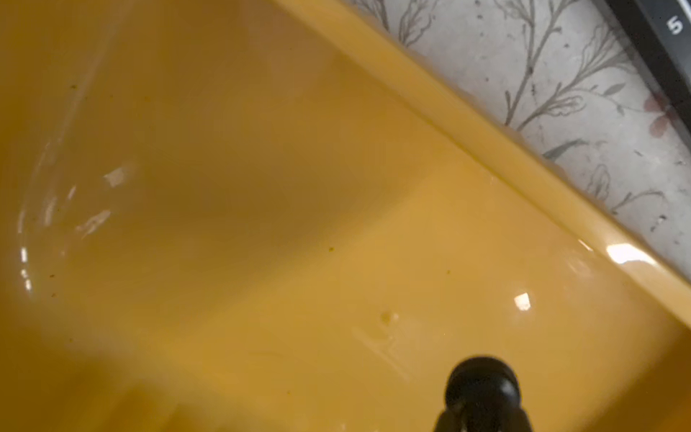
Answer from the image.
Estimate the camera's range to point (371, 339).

Estimated at 17.1 centimetres.

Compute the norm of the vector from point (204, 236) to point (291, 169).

3.6 centimetres

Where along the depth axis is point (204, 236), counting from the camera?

16.7 centimetres from the camera.

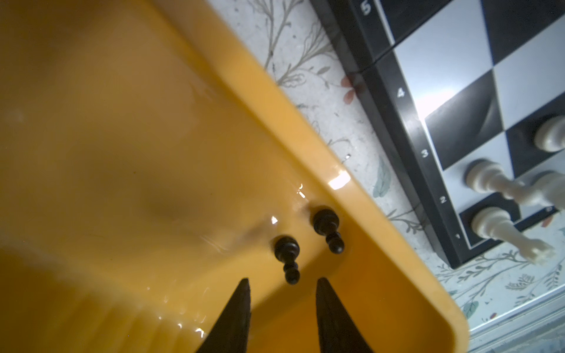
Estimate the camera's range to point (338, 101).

Estimated at 9.8 centimetres.

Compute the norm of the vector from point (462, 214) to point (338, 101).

9.5 centimetres

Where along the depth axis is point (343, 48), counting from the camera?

8.1 centimetres from the camera.

